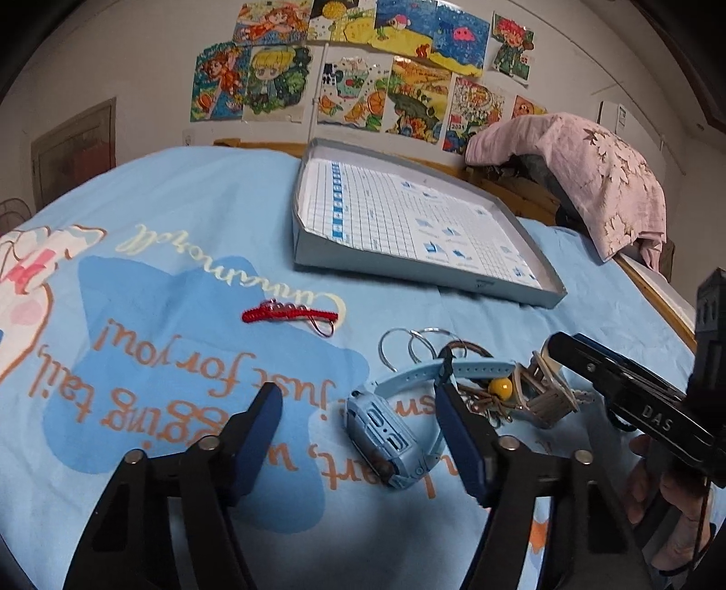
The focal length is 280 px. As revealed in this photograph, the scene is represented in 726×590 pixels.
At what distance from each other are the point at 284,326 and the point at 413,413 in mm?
100

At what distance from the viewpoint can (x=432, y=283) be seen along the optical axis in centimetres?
25.8

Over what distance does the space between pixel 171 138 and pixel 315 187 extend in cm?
113.6

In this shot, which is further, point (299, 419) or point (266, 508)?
point (299, 419)

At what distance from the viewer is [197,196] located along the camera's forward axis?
226mm

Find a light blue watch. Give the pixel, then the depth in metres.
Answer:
(386, 431), 0.111 metres

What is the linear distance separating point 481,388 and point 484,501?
12.5cm

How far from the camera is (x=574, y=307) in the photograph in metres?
0.305

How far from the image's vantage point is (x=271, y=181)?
28.5 cm

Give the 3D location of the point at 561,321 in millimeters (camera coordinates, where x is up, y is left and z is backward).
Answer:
(-6, -259, -290)

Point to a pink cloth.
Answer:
[590, 173]

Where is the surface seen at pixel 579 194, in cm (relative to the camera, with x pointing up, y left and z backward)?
(29.4, -52.9, -46.4)

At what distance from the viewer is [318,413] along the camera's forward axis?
0.140m

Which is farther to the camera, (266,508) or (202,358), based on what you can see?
(202,358)

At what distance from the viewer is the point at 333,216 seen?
0.286 m

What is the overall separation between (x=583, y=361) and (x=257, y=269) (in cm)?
24.6

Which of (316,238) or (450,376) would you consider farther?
(316,238)

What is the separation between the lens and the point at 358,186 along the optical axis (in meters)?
0.340

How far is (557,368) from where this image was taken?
15.4 cm

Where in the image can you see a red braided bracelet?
[291,313]
